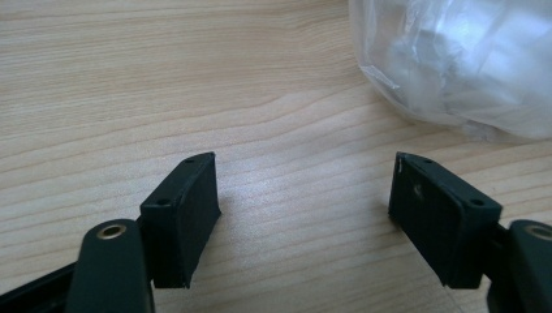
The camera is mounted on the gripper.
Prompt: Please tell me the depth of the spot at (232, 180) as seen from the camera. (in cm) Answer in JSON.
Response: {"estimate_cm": 11.2}

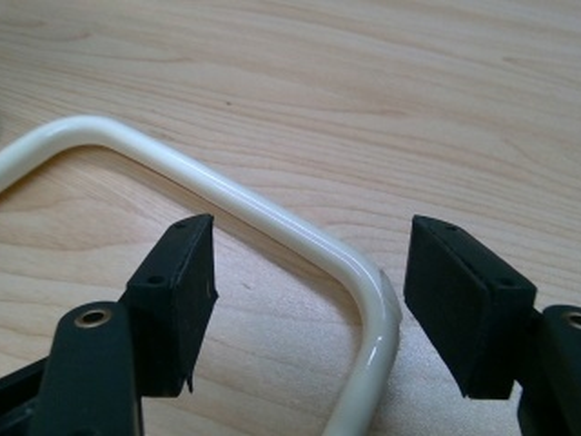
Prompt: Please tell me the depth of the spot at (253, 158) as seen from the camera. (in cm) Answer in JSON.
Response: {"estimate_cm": 16.8}

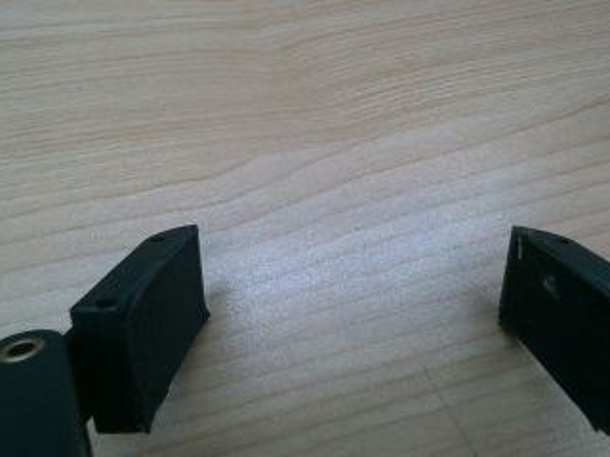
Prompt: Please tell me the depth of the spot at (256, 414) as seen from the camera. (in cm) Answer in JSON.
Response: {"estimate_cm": 9.2}

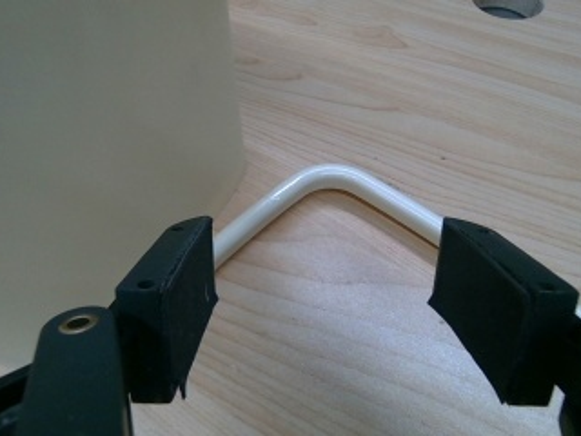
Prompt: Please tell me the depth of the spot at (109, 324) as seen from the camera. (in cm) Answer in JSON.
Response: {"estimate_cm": 6.1}

